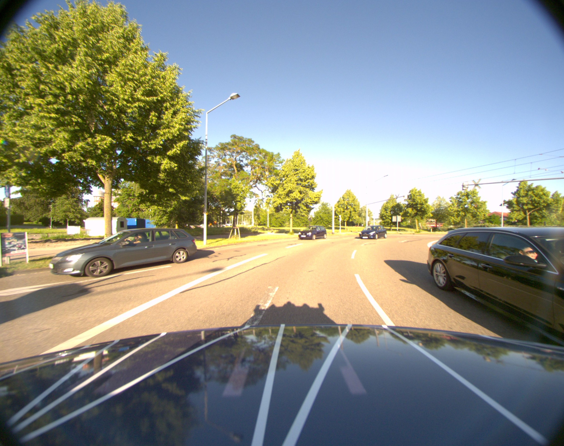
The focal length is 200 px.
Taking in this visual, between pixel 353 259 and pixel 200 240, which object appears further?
pixel 200 240

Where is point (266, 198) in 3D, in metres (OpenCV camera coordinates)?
(-2.55, -4.28, 31.29)

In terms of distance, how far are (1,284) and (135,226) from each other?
89.3ft

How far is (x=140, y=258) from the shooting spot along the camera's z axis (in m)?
6.75

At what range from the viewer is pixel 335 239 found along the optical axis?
21084mm

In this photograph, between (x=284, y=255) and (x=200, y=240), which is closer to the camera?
(x=284, y=255)

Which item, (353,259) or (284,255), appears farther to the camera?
(284,255)

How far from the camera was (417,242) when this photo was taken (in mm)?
17465

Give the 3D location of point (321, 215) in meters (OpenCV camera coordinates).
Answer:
(13.47, -3.50, 69.66)

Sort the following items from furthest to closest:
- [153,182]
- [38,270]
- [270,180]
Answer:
[270,180] → [153,182] → [38,270]

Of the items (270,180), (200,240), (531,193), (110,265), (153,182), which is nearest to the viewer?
(110,265)

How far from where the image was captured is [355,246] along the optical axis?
1427 cm

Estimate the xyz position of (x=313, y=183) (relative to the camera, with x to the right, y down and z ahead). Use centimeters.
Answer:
(393, -538, 2574)

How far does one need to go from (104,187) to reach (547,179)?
34175 mm

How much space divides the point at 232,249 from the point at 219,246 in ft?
3.86

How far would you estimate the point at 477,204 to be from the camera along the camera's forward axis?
3757 cm

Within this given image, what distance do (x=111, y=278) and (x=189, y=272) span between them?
2255 millimetres

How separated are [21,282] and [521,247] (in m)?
12.2

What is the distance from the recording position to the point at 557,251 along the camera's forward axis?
135 inches

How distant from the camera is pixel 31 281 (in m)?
6.14

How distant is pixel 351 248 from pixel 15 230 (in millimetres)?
49617

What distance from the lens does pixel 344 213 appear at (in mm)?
46248

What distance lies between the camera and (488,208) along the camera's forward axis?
3941 cm
